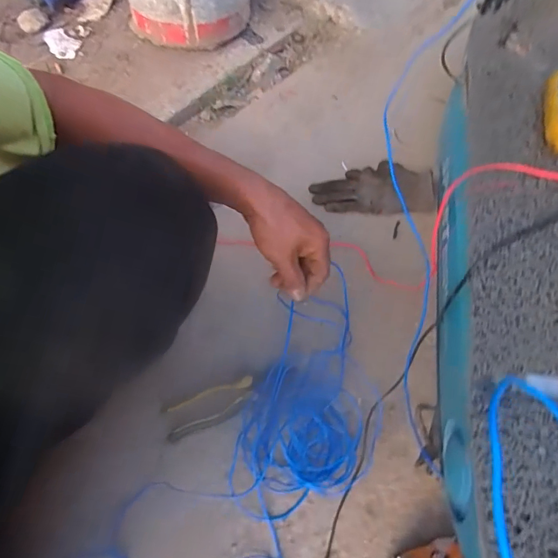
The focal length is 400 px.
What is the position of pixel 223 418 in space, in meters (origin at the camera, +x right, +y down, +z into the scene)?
(-0.077, 0.193, 0.551)

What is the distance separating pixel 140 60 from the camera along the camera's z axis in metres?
0.931

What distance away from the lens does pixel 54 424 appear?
375mm

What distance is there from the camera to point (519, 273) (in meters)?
0.280

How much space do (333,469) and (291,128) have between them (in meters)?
0.654

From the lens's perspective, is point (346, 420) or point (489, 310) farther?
point (346, 420)

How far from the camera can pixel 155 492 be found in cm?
51.4

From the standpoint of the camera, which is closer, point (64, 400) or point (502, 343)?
point (502, 343)

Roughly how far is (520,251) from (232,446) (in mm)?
427

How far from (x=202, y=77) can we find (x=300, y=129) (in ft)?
0.870

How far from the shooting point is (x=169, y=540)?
19.67 inches

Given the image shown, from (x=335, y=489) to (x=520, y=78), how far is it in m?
0.504

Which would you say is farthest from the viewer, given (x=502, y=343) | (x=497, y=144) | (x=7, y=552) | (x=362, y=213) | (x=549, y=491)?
(x=362, y=213)

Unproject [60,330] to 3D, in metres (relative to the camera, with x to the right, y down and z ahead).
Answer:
(-0.213, 0.050, 0.387)

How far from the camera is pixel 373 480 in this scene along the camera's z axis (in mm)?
525

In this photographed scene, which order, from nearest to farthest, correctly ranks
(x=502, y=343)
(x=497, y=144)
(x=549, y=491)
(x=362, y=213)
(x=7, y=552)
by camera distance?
(x=549, y=491) < (x=502, y=343) < (x=497, y=144) < (x=7, y=552) < (x=362, y=213)

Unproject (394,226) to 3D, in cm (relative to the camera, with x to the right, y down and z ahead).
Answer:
(20.3, -9.1, 69.7)

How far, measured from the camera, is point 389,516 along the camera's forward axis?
0.505m

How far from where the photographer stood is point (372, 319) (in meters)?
0.633

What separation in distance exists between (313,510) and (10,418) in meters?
0.370

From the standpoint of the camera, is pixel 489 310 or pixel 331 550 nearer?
pixel 489 310

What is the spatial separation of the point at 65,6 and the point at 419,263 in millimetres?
1067

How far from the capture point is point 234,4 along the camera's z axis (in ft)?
2.899
